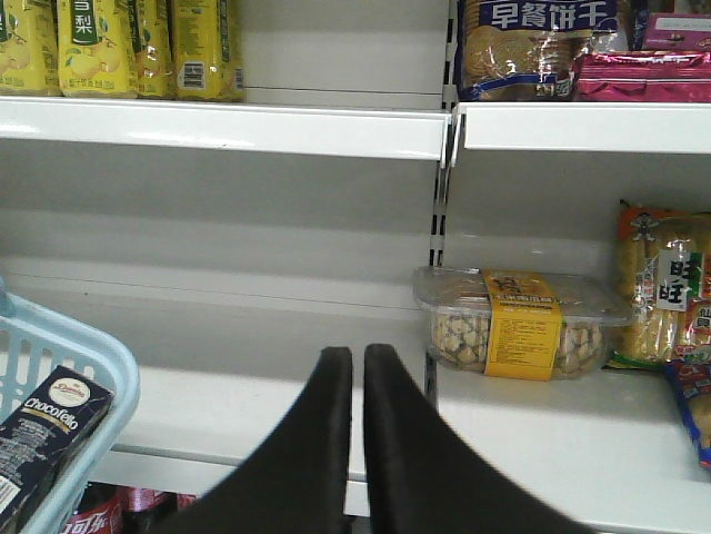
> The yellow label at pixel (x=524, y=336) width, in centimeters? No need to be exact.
Close to 7 centimeters.
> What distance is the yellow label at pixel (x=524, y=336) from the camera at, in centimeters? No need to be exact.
About 60 centimeters from the camera.
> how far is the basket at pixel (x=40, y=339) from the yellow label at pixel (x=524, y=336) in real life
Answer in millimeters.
Approximately 461 millimeters.
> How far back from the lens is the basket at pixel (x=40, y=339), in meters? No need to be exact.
Looks like 0.40 meters.
